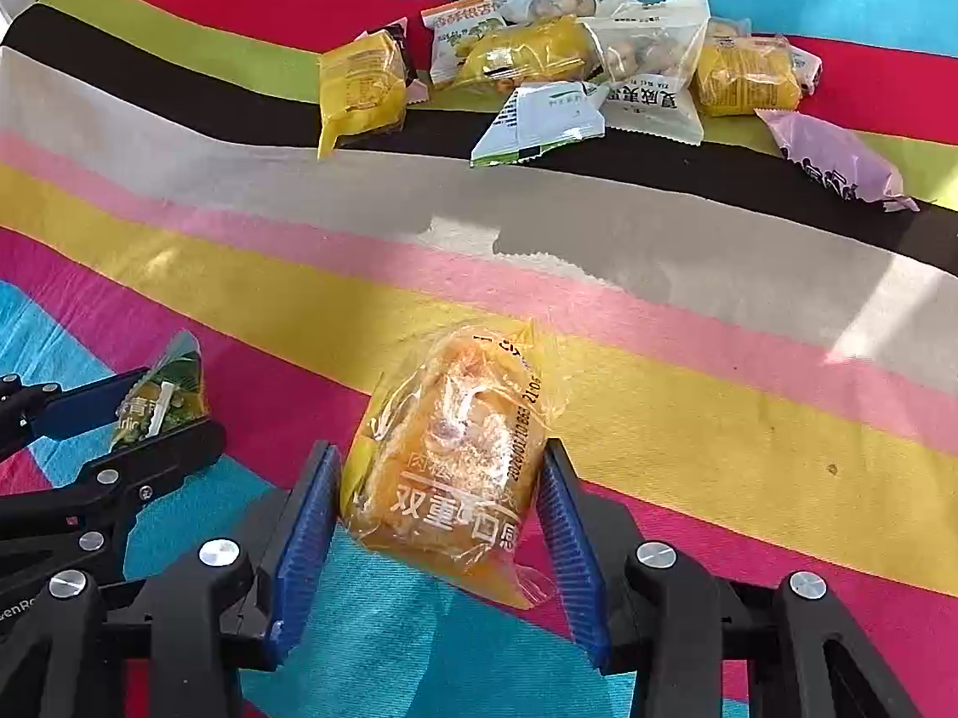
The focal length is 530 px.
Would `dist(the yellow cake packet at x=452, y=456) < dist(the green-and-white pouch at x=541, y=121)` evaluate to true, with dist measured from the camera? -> yes
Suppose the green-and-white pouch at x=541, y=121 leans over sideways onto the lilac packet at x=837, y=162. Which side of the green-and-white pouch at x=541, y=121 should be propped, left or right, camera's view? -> right
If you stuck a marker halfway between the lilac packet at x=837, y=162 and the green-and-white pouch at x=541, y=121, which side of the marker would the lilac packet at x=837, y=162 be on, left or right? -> right
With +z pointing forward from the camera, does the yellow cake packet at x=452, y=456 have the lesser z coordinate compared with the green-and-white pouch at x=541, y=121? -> yes
